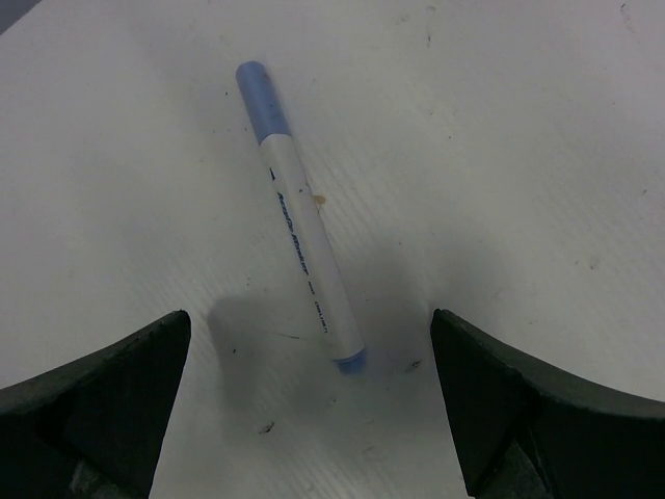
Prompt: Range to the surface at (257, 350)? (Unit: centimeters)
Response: ~15.9cm

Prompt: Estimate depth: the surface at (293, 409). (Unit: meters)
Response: ~0.157m

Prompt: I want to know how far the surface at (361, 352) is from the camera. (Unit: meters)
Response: ~0.151m

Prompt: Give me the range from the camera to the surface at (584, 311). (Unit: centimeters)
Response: ~14.6cm

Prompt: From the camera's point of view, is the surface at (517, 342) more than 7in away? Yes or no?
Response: No

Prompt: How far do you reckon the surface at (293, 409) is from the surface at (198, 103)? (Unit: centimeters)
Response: ~12.8cm

